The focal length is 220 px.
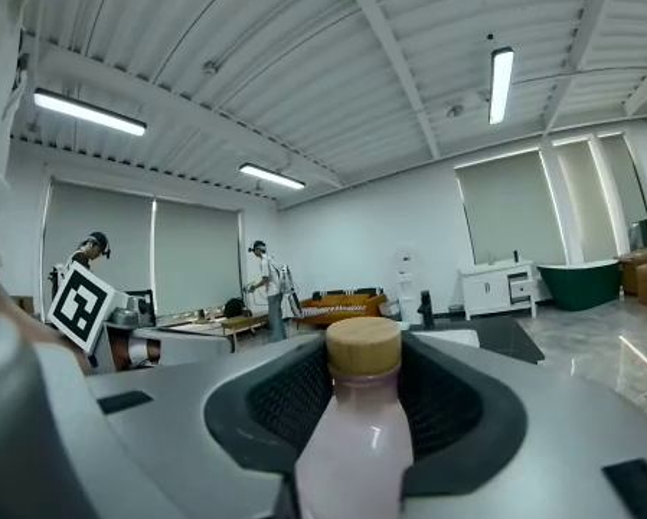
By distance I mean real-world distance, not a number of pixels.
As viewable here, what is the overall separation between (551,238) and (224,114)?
493.9 cm

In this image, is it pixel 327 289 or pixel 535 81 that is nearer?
pixel 535 81

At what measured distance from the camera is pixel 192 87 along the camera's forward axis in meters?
1.61

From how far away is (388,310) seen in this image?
10.819ft

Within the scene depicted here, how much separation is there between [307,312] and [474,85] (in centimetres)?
437.7

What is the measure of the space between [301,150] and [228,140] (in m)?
1.14

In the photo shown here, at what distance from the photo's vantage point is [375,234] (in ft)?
13.18

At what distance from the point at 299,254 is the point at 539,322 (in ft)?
15.18

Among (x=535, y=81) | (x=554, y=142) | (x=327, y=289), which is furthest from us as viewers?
(x=327, y=289)

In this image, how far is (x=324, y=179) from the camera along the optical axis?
12.084 feet

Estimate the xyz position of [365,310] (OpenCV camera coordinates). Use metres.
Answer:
(0.651, 0.831, 3.436)

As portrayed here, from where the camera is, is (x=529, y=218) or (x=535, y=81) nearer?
(x=535, y=81)

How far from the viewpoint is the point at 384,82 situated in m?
1.72

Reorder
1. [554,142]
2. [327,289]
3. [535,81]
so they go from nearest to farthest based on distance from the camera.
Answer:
1. [535,81]
2. [554,142]
3. [327,289]

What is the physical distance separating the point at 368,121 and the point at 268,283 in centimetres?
266.9

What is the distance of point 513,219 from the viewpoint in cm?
263.4

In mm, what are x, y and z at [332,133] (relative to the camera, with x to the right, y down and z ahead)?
(70, -1694, 2641)

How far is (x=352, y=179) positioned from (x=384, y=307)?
2.46 metres

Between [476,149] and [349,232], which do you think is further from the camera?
[349,232]

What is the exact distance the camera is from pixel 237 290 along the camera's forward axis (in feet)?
15.14

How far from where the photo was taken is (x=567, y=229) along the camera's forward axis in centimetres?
208.1

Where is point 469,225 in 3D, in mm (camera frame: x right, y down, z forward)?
(2403, -517, 3065)

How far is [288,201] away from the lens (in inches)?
199.97
